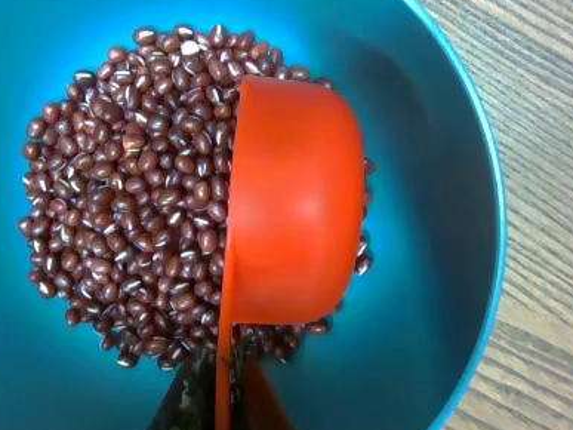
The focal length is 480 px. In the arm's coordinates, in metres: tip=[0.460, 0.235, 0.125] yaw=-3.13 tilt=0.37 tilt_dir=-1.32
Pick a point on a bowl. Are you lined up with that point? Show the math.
Bowl: pixel (28, 401)
Going straight down, the gripper lands at: (260, 263)
Offset right in the image: about -0.071 m
Offset up in the image: about -0.032 m
Image right, in the arm's axes = (cos(yaw), sin(yaw)) = (cos(-3.13), sin(-3.13)) = (-1.000, -0.012)
Image up, in the arm's axes = (-sin(yaw), cos(yaw)) = (0.012, -1.000)
Move = offset right * image right + offset up * image up = -0.071 * (-1.000, -0.012) + (-0.032) * (0.012, -1.000) = (0.071, 0.033) m
Target = tip + move = (0.460, 0.235) + (0.071, 0.033) = (0.531, 0.268) m
Length of the move = sqrt(0.071^2 + 0.033^2) = 0.078 m
Lined up (within 0.02 m)? 0.078 >= 0.02, so no
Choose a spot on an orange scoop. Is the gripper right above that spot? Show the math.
Orange scoop: pixel (295, 192)
Going straight down, the gripper lands at: (260, 263)
Offset right in the image: about 0.011 m
Offset up in the image: about 0.037 m
Image right, in the arm's axes = (cos(yaw), sin(yaw)) = (cos(-3.13), sin(-3.13)) = (-1.000, -0.012)
Image up, in the arm's axes = (-sin(yaw), cos(yaw)) = (0.012, -1.000)
Move = offset right * image right + offset up * image up = 0.011 * (-1.000, -0.012) + 0.037 * (0.012, -1.000) = (-0.011, -0.037) m
Target = tip + move = (0.460, 0.235) + (-0.011, -0.037) = (0.449, 0.198) m
Length of the move = sqrt((-0.011)^2 + (-0.037)^2) = 0.039 m
Lined up (within 0.02 m)? 0.039 >= 0.02, so no
